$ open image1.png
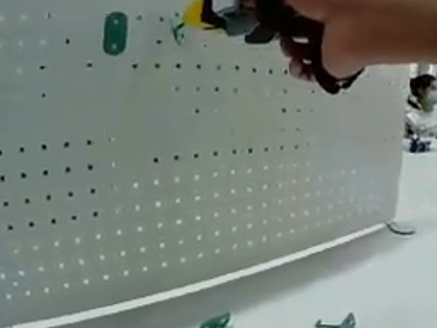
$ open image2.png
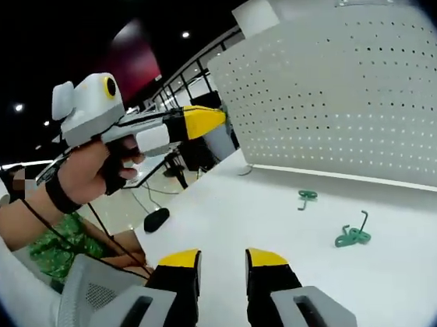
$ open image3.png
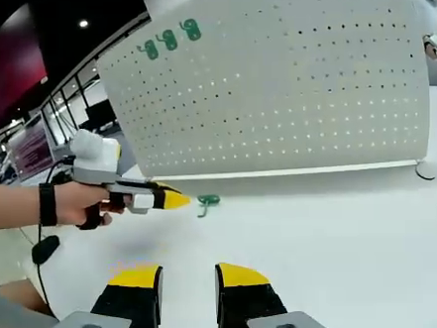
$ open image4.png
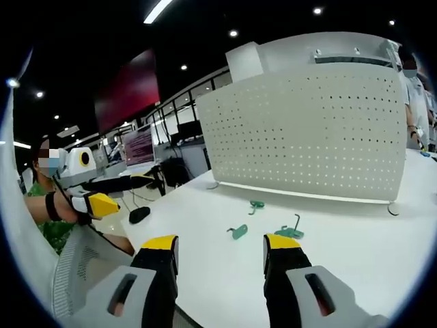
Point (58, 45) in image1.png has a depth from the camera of 33.3 centimeters.
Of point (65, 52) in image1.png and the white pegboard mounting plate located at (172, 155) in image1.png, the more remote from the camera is the white pegboard mounting plate located at (172, 155) in image1.png.
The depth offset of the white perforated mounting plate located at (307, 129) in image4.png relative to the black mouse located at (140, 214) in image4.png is -14.2 centimeters.
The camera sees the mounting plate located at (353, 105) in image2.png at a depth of 22.4 centimeters.
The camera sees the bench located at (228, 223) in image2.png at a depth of 35.5 centimeters.
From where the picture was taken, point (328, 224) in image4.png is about 25.2 centimeters away.
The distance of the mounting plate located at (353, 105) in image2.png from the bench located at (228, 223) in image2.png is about 36.9 centimeters.
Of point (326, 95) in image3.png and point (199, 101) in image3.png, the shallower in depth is point (326, 95) in image3.png.
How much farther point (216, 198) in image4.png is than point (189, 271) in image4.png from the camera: 27.4 centimeters.
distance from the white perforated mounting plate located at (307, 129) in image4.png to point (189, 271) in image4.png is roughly 43.1 centimeters
